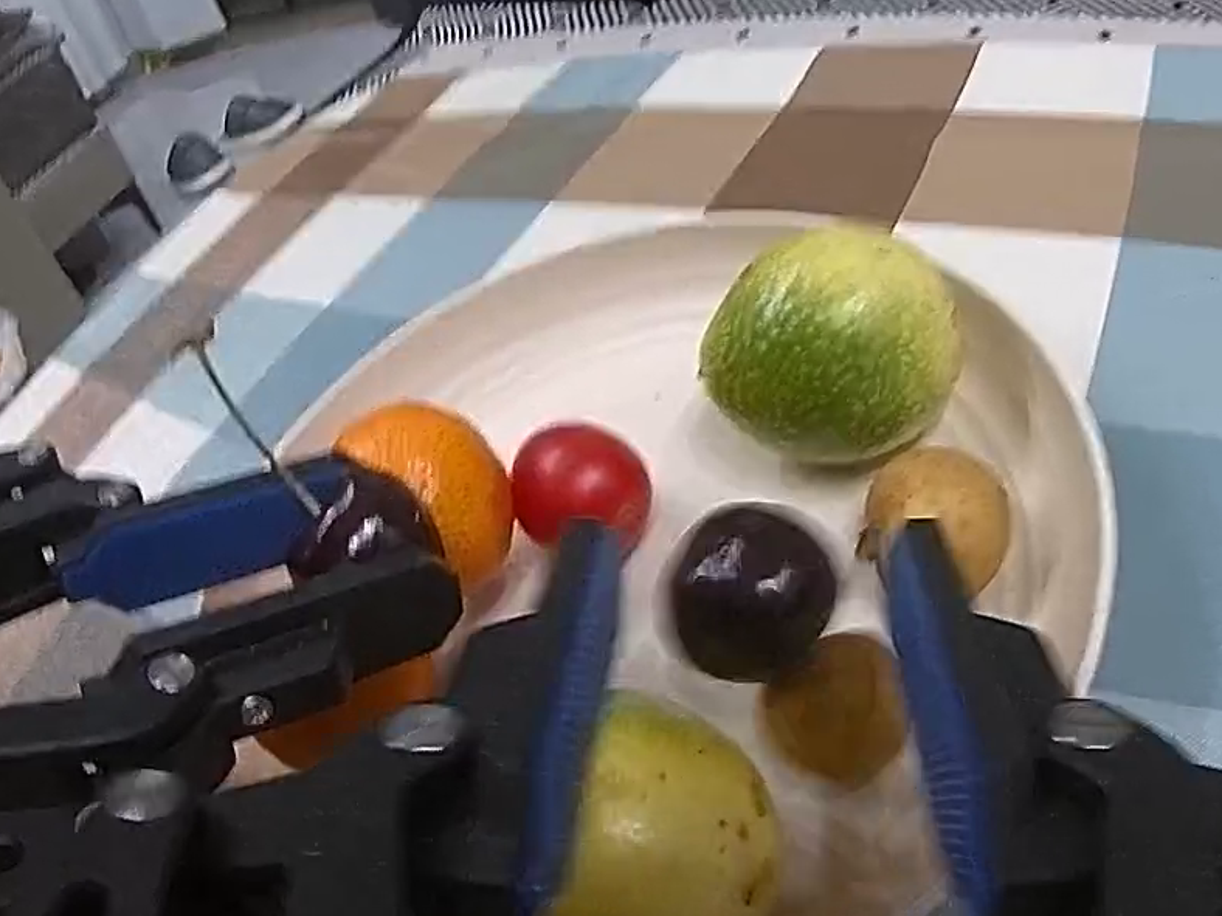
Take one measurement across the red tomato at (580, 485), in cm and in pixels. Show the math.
True size ≈ 3.6 cm
Endpoints: (512, 485), (650, 485)
Apparent size = 650 − 512 = 138 px
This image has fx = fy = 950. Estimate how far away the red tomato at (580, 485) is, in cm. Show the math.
Depth = focal length × true size / apparent size = 950 × 3.6 / 138 = 24.8 cm
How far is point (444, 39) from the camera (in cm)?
245.9
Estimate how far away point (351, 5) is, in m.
2.966
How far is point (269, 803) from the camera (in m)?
0.069
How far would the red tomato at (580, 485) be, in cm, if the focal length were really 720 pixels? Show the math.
Depth = focal length × true size / apparent size = 720 × 3.6 / 138 = 18.8 cm
